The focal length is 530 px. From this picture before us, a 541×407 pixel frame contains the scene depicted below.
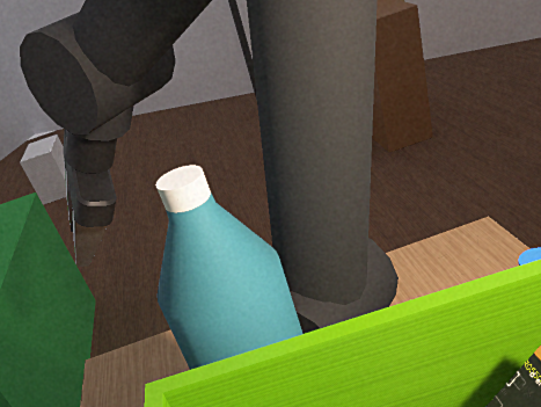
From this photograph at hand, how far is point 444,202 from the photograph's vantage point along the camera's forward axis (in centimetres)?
216.1

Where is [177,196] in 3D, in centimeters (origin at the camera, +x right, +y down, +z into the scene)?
(-5.5, -0.4, 31.6)

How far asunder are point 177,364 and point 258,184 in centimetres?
209.6

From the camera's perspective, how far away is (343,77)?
13.34 inches

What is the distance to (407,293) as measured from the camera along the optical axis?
641mm

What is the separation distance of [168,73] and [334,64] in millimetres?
298

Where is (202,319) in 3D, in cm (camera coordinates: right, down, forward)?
(-4.2, 7.2, 32.7)

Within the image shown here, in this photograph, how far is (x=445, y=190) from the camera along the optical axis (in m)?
2.230

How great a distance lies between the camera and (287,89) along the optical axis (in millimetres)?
344

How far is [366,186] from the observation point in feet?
1.351

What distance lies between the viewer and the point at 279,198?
0.407 meters

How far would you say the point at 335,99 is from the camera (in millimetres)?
346

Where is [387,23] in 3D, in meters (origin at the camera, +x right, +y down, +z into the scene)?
(0.503, -0.775, 2.352)

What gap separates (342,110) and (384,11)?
7.365 feet

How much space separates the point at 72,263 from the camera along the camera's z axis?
2.056 meters
